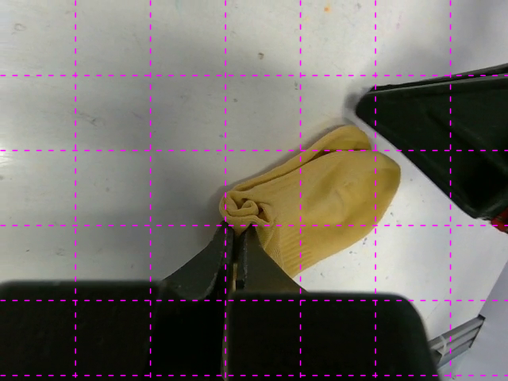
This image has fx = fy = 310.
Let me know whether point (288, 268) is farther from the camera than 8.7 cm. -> yep
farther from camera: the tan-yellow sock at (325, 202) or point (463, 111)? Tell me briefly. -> Farther: the tan-yellow sock at (325, 202)
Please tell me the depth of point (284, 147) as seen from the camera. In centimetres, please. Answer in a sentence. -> I'd say 16.7 cm.
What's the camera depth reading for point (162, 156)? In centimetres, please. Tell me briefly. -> Close to 13.2 cm.
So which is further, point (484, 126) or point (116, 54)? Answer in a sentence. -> My answer is point (484, 126).
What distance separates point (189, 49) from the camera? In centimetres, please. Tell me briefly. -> Looks like 12.2 cm.
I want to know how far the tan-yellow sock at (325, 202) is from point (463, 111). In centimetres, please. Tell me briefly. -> About 7.8 cm apart.
